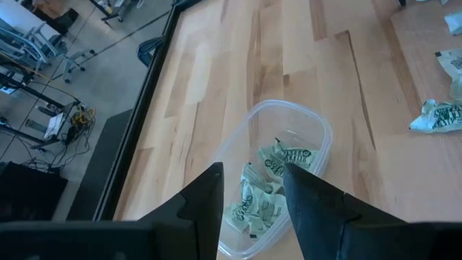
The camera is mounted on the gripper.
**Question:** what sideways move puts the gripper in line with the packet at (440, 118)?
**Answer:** 16.0 centimetres to the right.

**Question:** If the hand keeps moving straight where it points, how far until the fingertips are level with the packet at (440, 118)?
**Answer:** Approx. 8.7 centimetres.

